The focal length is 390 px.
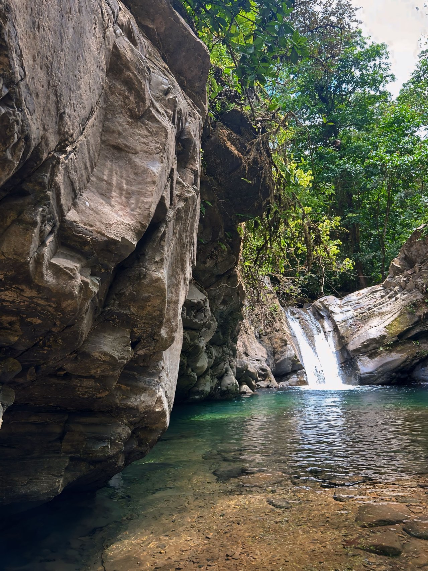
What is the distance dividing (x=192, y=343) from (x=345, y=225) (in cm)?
1792

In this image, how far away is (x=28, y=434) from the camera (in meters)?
3.39

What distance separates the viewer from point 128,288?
9.77 ft

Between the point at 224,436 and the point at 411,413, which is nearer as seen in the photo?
the point at 224,436

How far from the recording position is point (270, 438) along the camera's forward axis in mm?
6391

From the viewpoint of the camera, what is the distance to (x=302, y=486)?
406cm

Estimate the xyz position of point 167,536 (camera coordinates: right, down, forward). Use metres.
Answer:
(-0.38, 2.03, 3.13)

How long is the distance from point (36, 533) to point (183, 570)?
1.39m

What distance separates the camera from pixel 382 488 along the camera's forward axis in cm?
385

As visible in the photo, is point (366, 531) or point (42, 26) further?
point (366, 531)

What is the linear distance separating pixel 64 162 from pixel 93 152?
0.42m

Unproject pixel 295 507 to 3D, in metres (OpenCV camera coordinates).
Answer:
(0.74, 2.01, 3.50)

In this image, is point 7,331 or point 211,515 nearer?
point 7,331

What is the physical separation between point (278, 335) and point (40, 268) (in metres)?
15.8

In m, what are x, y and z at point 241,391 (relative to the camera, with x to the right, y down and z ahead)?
(0.99, 3.74, 13.71)

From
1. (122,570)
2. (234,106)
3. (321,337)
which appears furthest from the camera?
(321,337)

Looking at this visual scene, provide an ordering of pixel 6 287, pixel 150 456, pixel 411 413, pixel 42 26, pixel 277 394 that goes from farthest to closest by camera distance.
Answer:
pixel 277 394
pixel 411 413
pixel 150 456
pixel 6 287
pixel 42 26

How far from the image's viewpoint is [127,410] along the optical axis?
3.68 meters

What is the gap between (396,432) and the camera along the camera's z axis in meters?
6.38

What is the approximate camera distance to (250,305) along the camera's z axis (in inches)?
392

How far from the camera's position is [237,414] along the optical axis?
9.21 metres

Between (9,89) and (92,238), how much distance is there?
0.97 metres

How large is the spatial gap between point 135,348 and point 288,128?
218 inches
